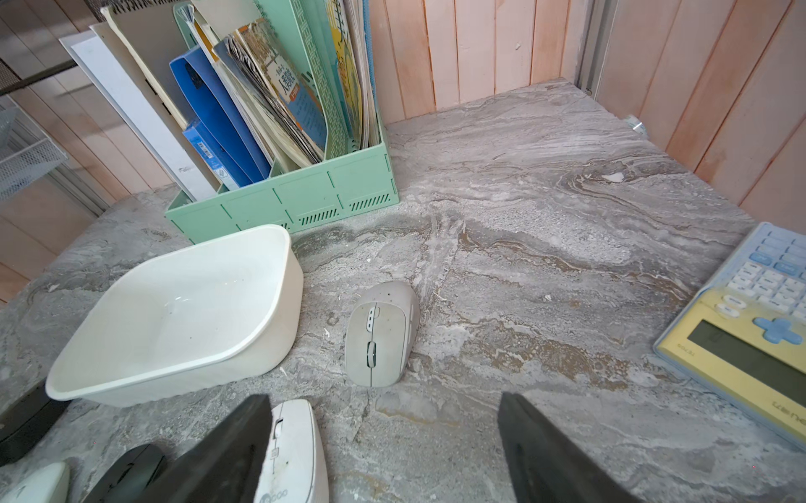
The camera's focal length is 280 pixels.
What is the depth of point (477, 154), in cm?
45.5
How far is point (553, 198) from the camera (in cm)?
35.0
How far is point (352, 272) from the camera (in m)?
0.355
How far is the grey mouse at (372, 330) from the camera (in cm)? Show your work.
Actual size ≈ 6.3 cm
Opposite edges: (348, 325), (413, 341)
Apparent size = sqrt((413 - 348)^2 + (341 - 325)^2) = 67 px
Depth = focal length * actual size / apparent size = 280 * 6.3 / 67 = 26.3 cm
